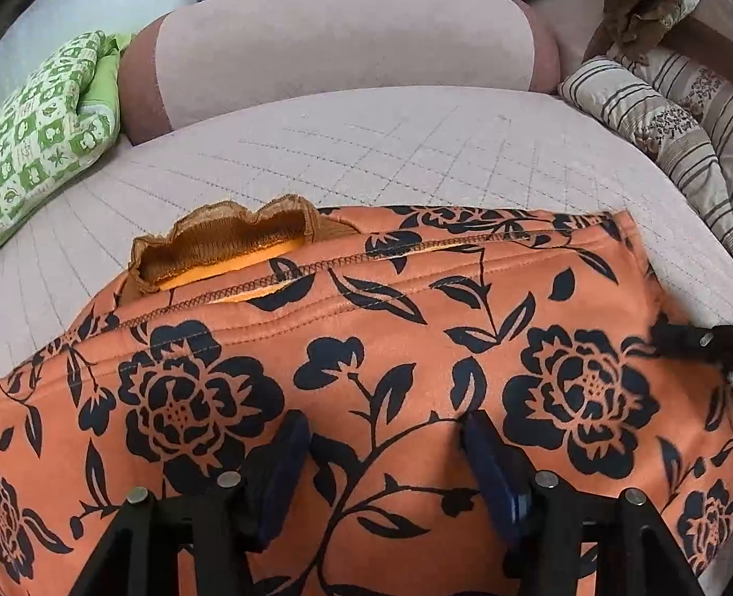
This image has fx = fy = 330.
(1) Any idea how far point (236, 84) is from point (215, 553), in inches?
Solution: Just about 19.1 in.
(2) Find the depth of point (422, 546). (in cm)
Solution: 8.1 cm or so.
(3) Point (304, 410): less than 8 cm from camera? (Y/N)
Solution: N
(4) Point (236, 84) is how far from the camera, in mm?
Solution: Looks like 350 mm.
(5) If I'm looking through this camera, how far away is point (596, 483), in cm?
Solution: Roughly 8.3 cm from the viewpoint.
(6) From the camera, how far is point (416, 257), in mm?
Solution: 155 mm.
